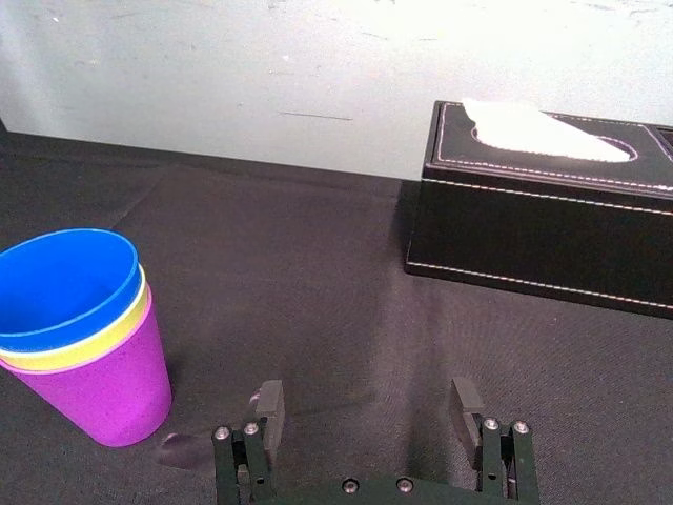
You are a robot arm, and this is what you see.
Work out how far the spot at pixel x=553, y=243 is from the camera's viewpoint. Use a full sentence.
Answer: By my estimate, the spot at pixel x=553, y=243 is 28.3 centimeters from the camera.
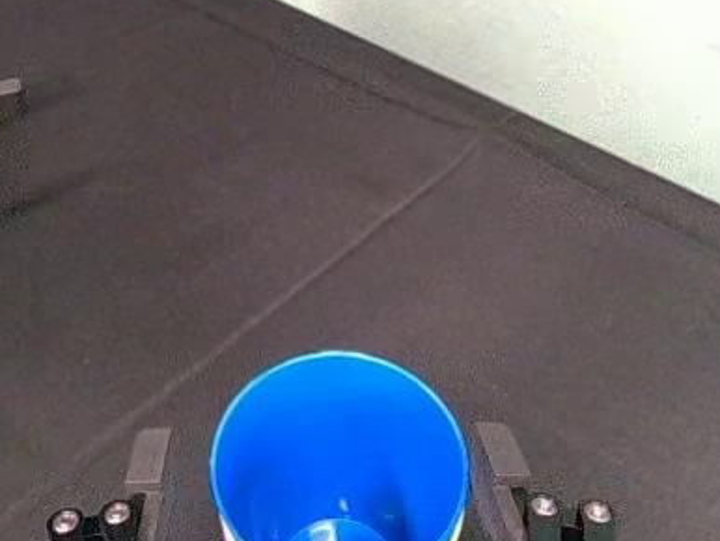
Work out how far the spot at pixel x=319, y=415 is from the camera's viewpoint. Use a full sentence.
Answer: By my estimate, the spot at pixel x=319, y=415 is 22.8 centimeters from the camera.
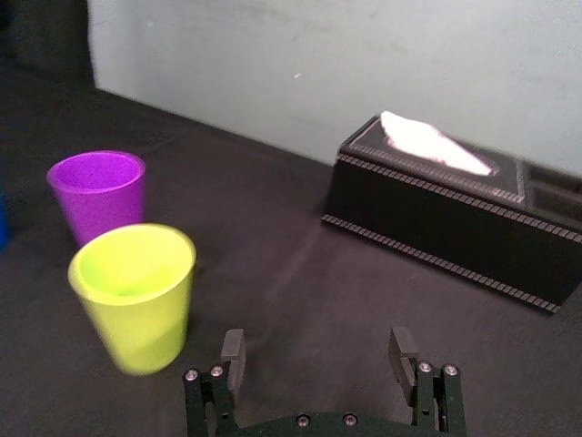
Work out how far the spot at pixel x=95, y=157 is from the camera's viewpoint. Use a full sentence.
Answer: By my estimate, the spot at pixel x=95, y=157 is 29.9 centimeters from the camera.
